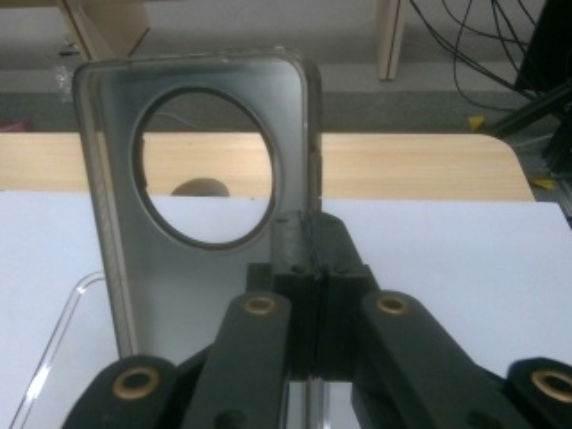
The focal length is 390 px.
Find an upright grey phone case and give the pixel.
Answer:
(195, 188)

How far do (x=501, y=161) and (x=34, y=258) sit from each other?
0.354 meters

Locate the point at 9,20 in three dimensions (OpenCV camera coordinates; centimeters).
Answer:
(-158.7, -111.6, 214.3)

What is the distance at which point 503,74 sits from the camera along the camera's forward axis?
152.3 cm

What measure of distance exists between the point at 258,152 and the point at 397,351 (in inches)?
11.05

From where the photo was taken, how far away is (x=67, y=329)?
0.219 meters

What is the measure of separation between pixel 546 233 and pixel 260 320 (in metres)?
0.242

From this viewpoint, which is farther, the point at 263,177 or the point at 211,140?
the point at 211,140

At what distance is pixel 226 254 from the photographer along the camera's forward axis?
0.406 ft

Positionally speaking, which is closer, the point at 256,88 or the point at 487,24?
the point at 256,88

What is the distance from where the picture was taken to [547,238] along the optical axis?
243mm

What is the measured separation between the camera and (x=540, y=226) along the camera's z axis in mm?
249

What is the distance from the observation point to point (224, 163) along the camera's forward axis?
0.323 m

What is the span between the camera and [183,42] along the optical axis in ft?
6.135

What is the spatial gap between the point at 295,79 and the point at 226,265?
61 mm

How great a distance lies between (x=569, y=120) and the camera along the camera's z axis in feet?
3.516

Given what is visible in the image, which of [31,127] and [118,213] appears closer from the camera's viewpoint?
[118,213]

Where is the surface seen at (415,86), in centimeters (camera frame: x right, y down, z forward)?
(50.2, -49.8, 153.5)
